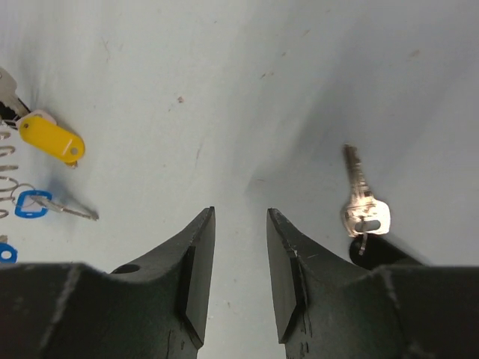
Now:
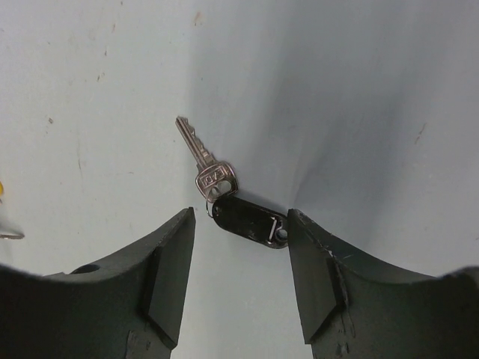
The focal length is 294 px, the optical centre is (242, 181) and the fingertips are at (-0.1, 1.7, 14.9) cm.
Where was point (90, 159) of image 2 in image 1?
[215, 152]
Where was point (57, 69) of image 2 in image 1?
[213, 51]
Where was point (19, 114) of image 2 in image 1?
[142, 82]
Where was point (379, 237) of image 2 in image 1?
out of view
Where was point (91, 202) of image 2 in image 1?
[195, 196]
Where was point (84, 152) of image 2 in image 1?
[210, 143]
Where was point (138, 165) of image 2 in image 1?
[274, 175]
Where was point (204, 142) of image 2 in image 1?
[366, 176]
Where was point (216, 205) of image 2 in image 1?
[357, 240]
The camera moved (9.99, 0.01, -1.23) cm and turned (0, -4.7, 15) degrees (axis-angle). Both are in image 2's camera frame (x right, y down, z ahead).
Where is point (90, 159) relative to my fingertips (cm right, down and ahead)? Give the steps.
In image 1: (215, 152)
Lens distortion: small
Without the rotation = (215, 152) rotated by (0, 4.7, -15) degrees = (232, 157)
Parallax in x = 232 - 90 = 142 px
Pixels from centre = 232 - 242 = -10 px
Depth = (focal length * move right - pixels from centre * move ahead) / parallax = (294 * 9.99 - (-10) * (-1.23)) / 142 = (2937.06 - 12.3) / 142 = 2924.76 / 142 = 20.6 cm
Right of the camera: about -10.8 cm
Down from the camera: about -1.5 cm
From the fingertips = (right, down, depth) - fingertips = (-10.8, -1.5, 20.6) - (-0.1, 1.7, 14.9) = (-10.7, -3.2, 5.7) cm
Between the fingers? no
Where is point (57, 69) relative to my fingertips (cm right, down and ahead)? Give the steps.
In image 1: (213, 51)
Lens distortion: small
Without the rotation = (213, 51) rotated by (0, 4.7, -15) degrees = (205, 61)
Parallax in x = 205 - 57 = 148 px
Pixels from centre = 205 - 242 = -37 px
Depth = (focal length * move right - pixels from centre * move ahead) / parallax = (294 * 9.99 - (-37) * (-1.23)) / 148 = (2937.06 - 45.51) / 148 = 2891.55 / 148 = 19.5 cm
Right of the camera: about -12.5 cm
Down from the camera: about -7.5 cm
From the fingertips = (right, down, depth) - fingertips = (-12.5, -7.5, 19.5) - (-0.1, 1.7, 14.9) = (-12.4, -9.2, 4.6) cm
Between the fingers? no
